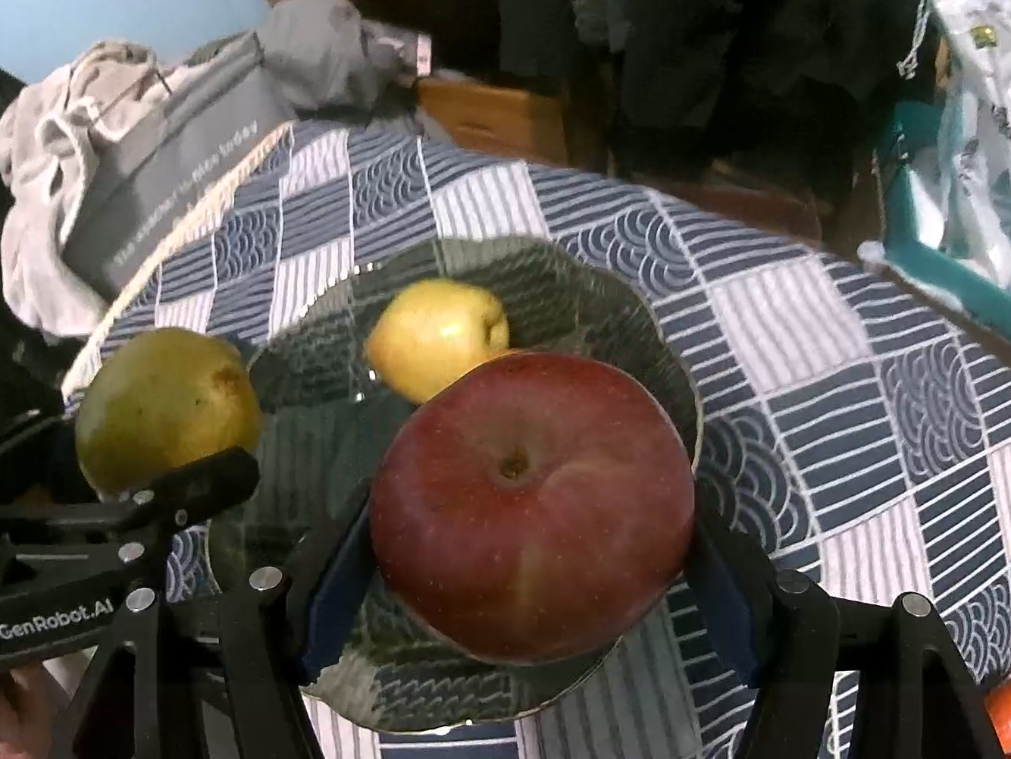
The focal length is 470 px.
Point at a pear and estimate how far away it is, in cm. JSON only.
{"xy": [437, 330], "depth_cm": 21.6}
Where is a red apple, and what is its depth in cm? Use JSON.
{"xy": [530, 507], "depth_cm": 7.9}
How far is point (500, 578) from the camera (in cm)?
7.5
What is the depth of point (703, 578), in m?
0.084
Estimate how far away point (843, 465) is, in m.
0.179
